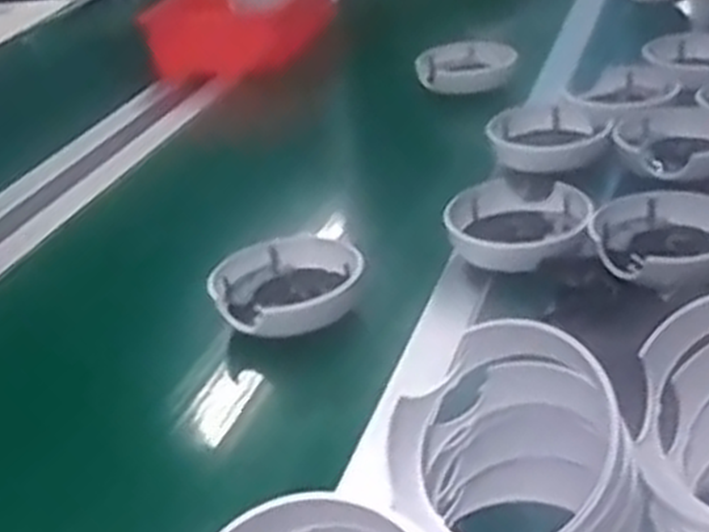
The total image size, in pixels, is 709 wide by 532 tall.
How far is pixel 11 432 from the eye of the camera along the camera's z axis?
1201mm

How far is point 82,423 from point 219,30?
0.54 metres

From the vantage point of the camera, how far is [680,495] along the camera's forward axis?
495mm

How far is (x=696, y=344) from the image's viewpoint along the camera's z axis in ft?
1.70

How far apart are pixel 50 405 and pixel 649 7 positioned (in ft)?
3.26

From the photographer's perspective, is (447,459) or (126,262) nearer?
(447,459)

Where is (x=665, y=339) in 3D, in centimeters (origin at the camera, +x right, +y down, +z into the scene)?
(16.2, 3.8, 52.0)

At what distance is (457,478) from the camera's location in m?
0.57

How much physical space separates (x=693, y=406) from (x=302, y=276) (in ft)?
1.14

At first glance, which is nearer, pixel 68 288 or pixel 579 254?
pixel 579 254

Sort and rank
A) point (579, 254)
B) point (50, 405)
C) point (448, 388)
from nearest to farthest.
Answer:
1. point (448, 388)
2. point (579, 254)
3. point (50, 405)

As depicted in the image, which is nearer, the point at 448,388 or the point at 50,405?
the point at 448,388

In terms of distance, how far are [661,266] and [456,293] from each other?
16.3cm

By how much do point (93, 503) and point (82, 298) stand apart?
253mm

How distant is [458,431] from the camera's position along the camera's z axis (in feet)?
1.80

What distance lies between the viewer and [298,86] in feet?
4.53

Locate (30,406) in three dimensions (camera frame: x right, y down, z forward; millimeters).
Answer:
(-386, 169, 1217)

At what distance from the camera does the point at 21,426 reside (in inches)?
47.52

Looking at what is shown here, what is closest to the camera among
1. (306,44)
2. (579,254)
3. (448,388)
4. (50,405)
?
(448,388)

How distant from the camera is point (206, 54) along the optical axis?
1.36m

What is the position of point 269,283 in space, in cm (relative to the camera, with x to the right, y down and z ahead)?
(-6.7, 1.4, 80.4)

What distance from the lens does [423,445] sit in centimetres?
53.0

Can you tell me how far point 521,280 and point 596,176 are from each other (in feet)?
0.66
